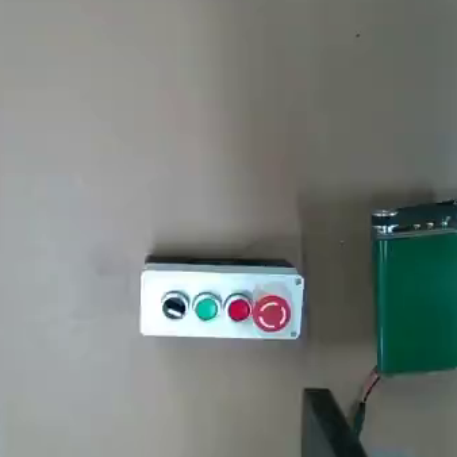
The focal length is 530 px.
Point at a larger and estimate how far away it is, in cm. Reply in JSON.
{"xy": [272, 313], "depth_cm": 53.2}
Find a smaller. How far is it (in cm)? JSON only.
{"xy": [238, 307], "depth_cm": 54.0}
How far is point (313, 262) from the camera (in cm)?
61.4
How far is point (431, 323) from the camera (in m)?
0.565
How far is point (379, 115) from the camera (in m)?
0.586
